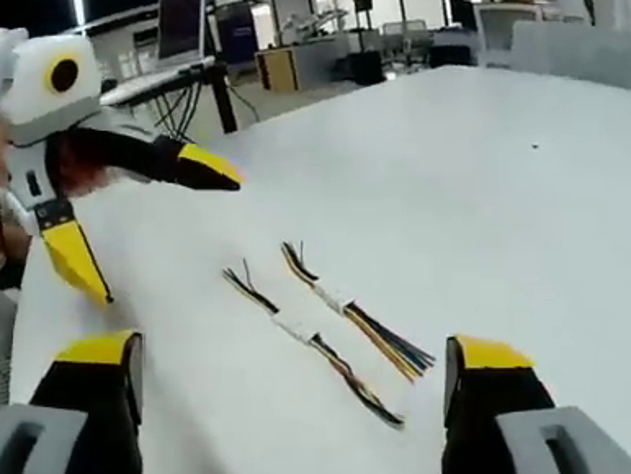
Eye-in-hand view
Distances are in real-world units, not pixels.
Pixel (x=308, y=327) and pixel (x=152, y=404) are 4.3 in apart.
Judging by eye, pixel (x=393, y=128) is 20.3 in from the camera.
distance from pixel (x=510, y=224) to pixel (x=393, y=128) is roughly 12.0 in
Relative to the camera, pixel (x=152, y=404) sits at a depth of 6.8 in.
